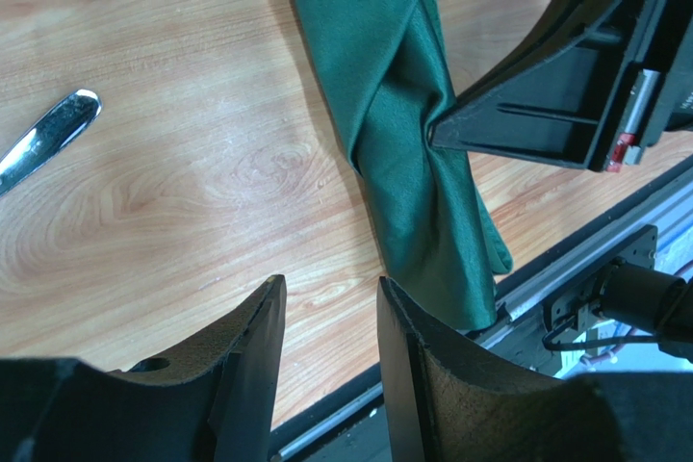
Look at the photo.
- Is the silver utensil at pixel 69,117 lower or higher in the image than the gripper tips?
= higher
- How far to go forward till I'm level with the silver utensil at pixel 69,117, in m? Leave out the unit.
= 0.065
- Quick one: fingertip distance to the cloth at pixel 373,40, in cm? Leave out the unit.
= 12.6
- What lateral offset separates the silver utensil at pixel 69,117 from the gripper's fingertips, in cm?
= 10.9 left
